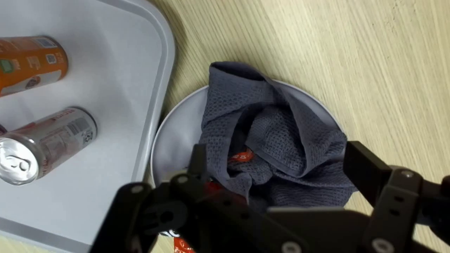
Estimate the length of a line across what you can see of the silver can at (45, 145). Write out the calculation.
True span ~ 5.5 cm
Edge pixels: (36, 121), (54, 167)
Span in the image = sqrt((54 - 36)**2 + (167 - 121)**2) = 49 px
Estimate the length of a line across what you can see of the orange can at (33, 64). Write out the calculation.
True span ~ 5.7 cm
Edge pixels: (32, 36), (34, 87)
Span in the image = sqrt((34 - 32)**2 + (87 - 36)**2) = 51 px
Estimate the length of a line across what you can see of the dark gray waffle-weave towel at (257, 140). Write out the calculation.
True span ~ 20.8 cm
Edge pixels: (207, 102), (343, 204)
Span in the image = sqrt((343 - 207)**2 + (204 - 102)**2) = 170 px
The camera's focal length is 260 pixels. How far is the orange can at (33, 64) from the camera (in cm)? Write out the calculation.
Depth = focal length * true span / span in the image = 260 * 5.7 / 51 = 29.1 cm
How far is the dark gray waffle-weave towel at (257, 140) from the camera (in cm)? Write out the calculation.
Depth = focal length * true span / span in the image = 260 * 20.8 / 170 = 31.8 cm
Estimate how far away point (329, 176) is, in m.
0.315
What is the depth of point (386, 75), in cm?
30.3
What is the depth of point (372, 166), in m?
0.126
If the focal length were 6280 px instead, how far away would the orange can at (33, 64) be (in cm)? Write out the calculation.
Depth = focal length * true span / span in the image = 6280 * 5.7 / 51 = 701.9 cm
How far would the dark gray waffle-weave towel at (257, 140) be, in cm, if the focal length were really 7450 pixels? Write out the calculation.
Depth = focal length * true span / span in the image = 7450 * 20.8 / 170 = 911.5 cm
